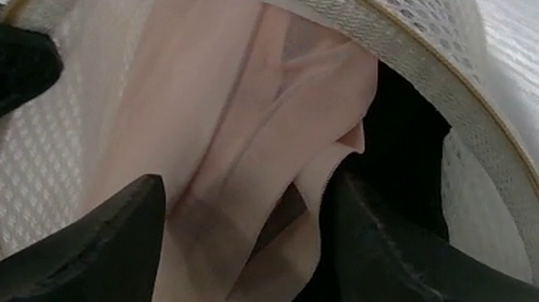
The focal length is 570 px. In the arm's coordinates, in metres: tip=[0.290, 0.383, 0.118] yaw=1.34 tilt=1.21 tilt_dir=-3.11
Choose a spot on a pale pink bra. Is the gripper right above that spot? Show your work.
Pale pink bra: pixel (221, 108)
Where the gripper would land: (246, 185)
Offset right in the picture ≈ 0.002 m
Offset up in the picture ≈ 0.018 m
Picture right, in the arm's axes = (cos(yaw), sin(yaw)) = (cos(1.34), sin(1.34)) = (0.229, 0.973)
Picture up, in the arm's axes = (-sin(yaw), cos(yaw)) = (-0.973, 0.229)
Move = offset right × picture right + offset up × picture up = 0.002 × (0.229, 0.973) + 0.018 × (-0.973, 0.229) = (-0.017, 0.006) m
New position = tip + move = (0.290, 0.383) + (-0.017, 0.006) = (0.273, 0.389) m
Length of the move = √((-0.017)² + 0.006²) = 0.018 m
Lined up (within 0.02 m)? 0.018 < 0.02, so yes
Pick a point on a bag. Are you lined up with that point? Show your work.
Bag: pixel (482, 122)
Where the gripper would land: (246, 185)
Offset right in the picture ≈ 0.061 m
Offset up in the picture ≈ 0.007 m
Picture right, in the arm's axes = (cos(yaw), sin(yaw)) = (cos(1.34), sin(1.34)) = (0.229, 0.973)
Picture up, in the arm's axes = (-sin(yaw), cos(yaw)) = (-0.973, 0.229)
Move = offset right × picture right + offset up × picture up = 0.061 × (0.229, 0.973) + 0.007 × (-0.973, 0.229) = (0.007, 0.061) m
New position = tip + move = (0.290, 0.383) + (0.007, 0.061) = (0.297, 0.444) m
Length of the move = √(0.007² + 0.061²) = 0.061 m
Lined up (within 0.02 m)? 0.061 ≥ 0.02, so no
